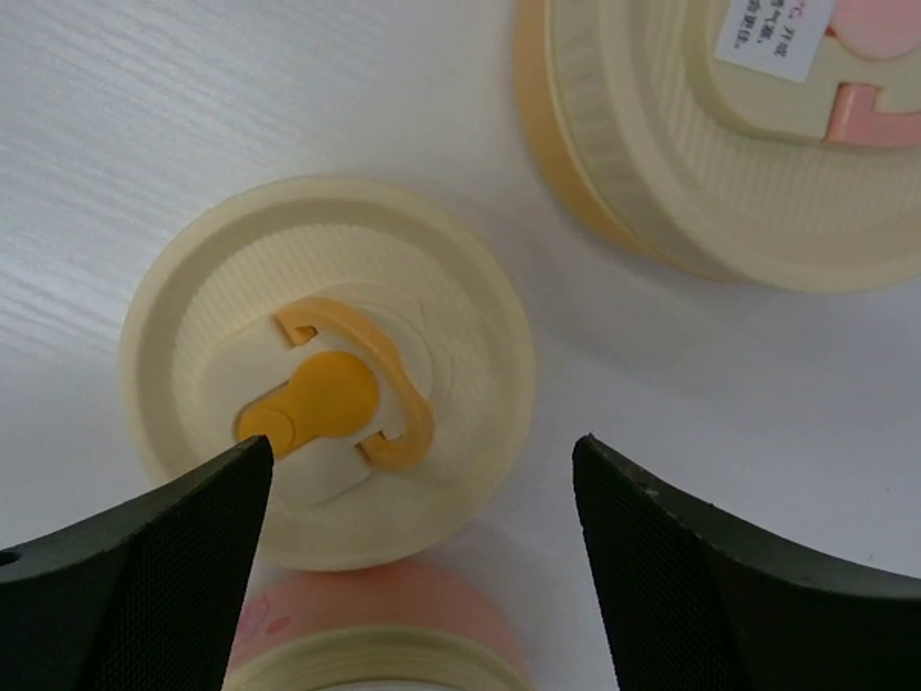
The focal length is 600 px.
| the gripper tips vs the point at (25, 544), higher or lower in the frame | higher |
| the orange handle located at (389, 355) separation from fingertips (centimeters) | 2.5 |
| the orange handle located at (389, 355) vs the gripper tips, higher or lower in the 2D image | higher |
